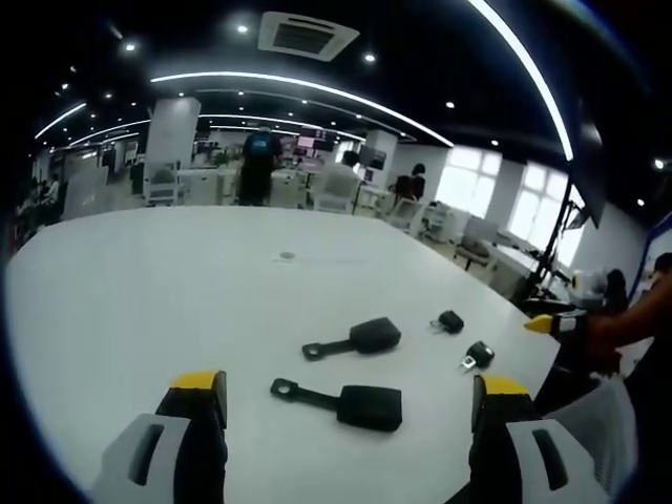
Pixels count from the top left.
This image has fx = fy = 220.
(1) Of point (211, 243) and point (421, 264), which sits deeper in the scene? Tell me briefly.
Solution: I think point (421, 264).
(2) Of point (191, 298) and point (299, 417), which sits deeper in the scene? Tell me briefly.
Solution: I think point (191, 298).
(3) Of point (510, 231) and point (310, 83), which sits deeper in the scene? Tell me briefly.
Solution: I think point (510, 231).
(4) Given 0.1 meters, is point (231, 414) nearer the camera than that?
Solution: No.
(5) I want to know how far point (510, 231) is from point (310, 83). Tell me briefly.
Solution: 5.345 meters
